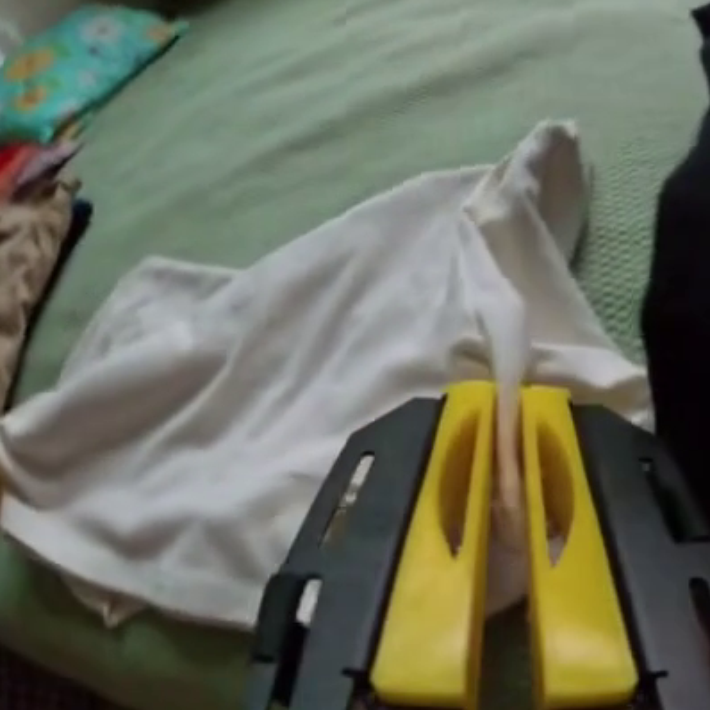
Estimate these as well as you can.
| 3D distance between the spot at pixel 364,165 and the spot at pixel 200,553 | 12.6 in |
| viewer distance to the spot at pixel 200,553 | 10.3 in |
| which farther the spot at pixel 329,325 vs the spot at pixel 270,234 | the spot at pixel 270,234 |
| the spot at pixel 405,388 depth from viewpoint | 10.6 in |
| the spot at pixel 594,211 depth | 11.0 in |
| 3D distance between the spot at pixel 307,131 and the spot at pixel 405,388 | 13.5 in |
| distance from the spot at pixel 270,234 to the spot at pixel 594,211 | 10.0 in |
